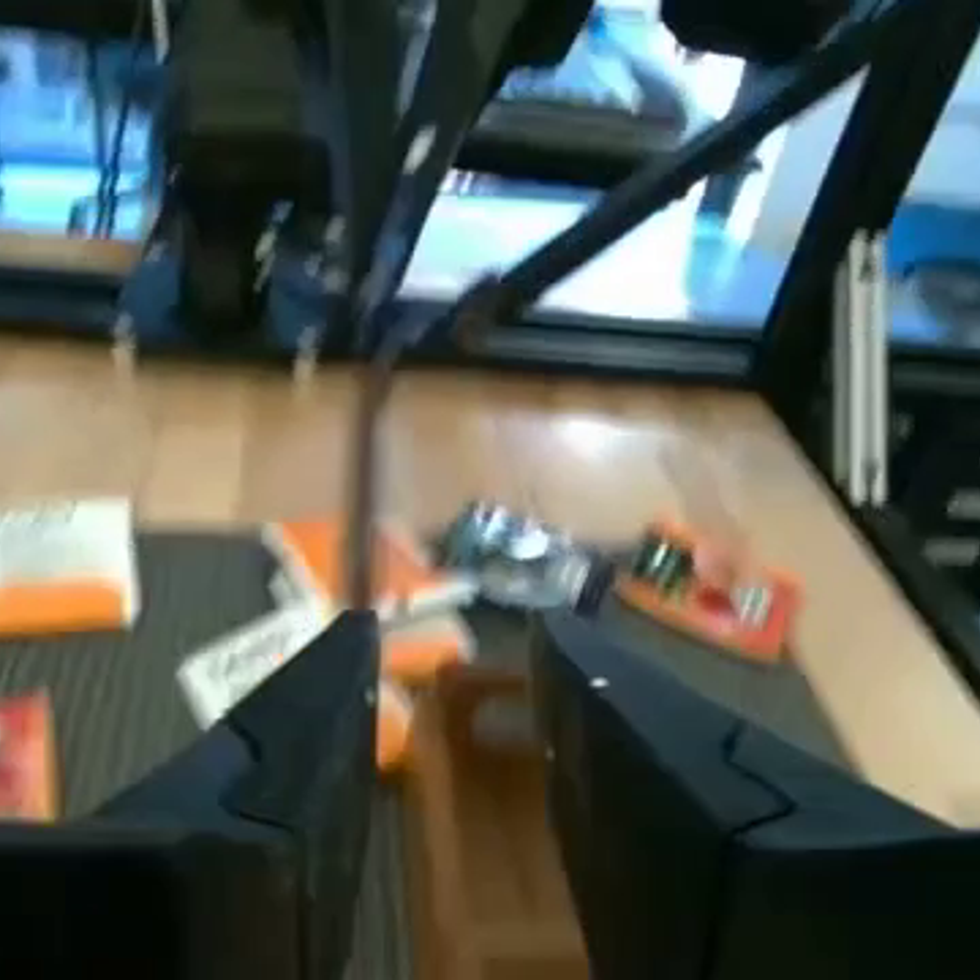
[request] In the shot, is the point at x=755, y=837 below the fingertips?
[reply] Yes.
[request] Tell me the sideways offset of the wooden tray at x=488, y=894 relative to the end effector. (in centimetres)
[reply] Right 2.5 centimetres.
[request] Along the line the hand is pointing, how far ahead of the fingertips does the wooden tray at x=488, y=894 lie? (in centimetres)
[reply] Approximately 12.6 centimetres.
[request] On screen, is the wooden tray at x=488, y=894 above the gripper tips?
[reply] No.
